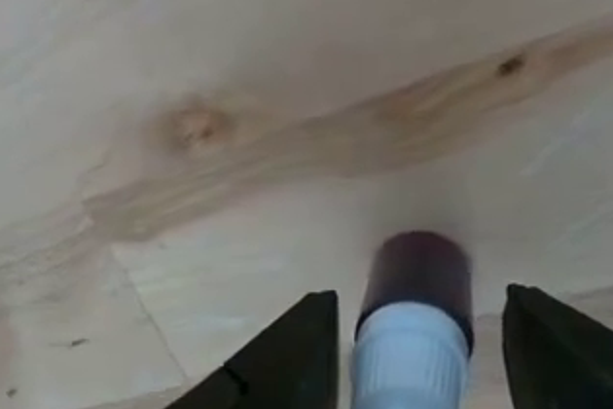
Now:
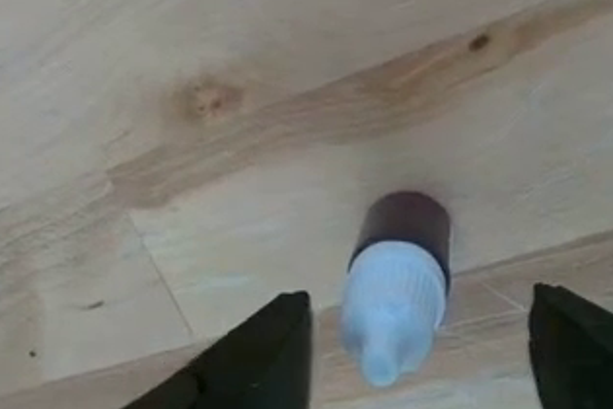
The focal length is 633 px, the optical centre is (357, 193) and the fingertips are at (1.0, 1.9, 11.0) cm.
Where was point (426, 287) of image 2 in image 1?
[448, 360]
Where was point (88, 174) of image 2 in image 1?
[64, 206]
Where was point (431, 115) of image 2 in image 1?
[453, 147]
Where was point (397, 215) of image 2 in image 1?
[413, 262]
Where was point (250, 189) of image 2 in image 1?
[247, 225]
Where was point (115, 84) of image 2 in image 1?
[90, 108]
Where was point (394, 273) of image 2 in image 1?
[411, 346]
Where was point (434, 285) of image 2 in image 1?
[456, 355]
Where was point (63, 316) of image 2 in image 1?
[43, 353]
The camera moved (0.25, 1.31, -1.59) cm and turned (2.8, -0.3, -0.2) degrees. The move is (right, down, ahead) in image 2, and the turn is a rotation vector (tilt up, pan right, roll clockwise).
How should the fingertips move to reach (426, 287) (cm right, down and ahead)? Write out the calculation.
Match in image 1: (448, 360)
Lens distortion: small
Corrected for the turn = (448, 360) rotated by (-2.8, 0.3, 0.2) degrees = (452, 394)
Parallax in y = 394 - 287 = 107 px
Pixels from centre = 394 - 193 = 201 px
Depth = (focal length · move down - pixels from centre · move ahead) / parallax = (633 · 1.31 - 201 · (-1.59)) / 107 = (829.23 - (-319.59)) / 107 = 1148.82 / 107 = 10.7 cm
Right of the camera = (x - centre x) · depth / focal length = (426 - 357) · 10.7 / 633 = 1.2 cm
Down from the camera = (y - centre y) · depth / focal length = (287 - 193) · 10.7 / 633 = 1.6 cm
From the fingertips = (right, down, depth) - fingertips = (1.2, 1.6, 10.7) - (1.0, 1.9, 11.0) = (0.2, -0.3, -0.3) cm
Would closing now pinch that exact spot? yes
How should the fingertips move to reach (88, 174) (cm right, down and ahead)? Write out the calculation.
Match in image 1: (64, 206)
Lens distortion: small
Corrected for the turn = (64, 206) rotated by (-2.8, 0.3, 0.2) degrees = (67, 236)
Parallax in y = 236 - 174 = 62 px
Pixels from centre = 236 - 193 = 43 px
Depth = (focal length · move down - pixels from centre · move ahead) / parallax = (633 · 1.31 - 43 · (-1.59)) / 62 = (829.23 - (-68.37)) / 62 = 897.6 / 62 = 14.5 cm
Right of the camera = (x - centre x) · depth / focal length = (88 - 357) · 14.5 / 633 = -6.2 cm
Down from the camera = (y - centre y) · depth / focal length = (174 - 193) · 14.5 / 633 = -0.4 cm
From the fingertips = (right, down, depth) - fingertips = (-6.2, -0.4, 14.5) - (1.0, 1.9, 11.0) = (-7.2, -2.3, 3.5) cm
Would closing now pinch that exact spot? no
